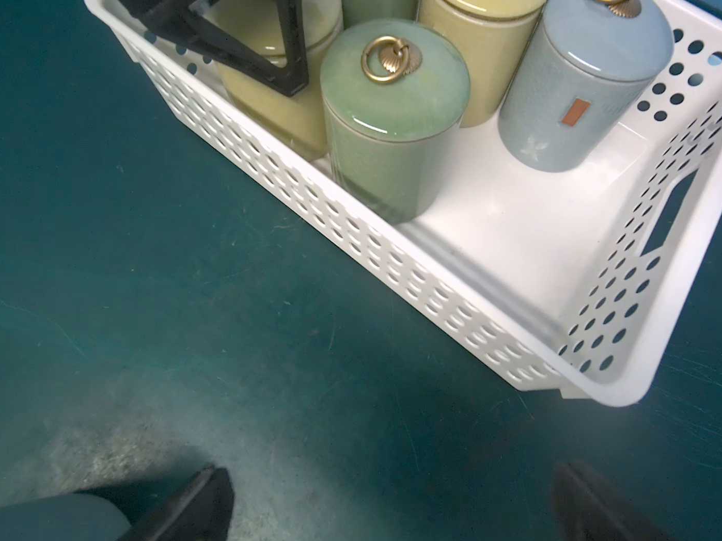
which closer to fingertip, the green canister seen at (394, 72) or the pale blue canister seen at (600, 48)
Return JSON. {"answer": "green canister"}
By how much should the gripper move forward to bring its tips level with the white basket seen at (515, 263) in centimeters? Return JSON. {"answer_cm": 17.9}
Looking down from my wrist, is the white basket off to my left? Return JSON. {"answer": false}
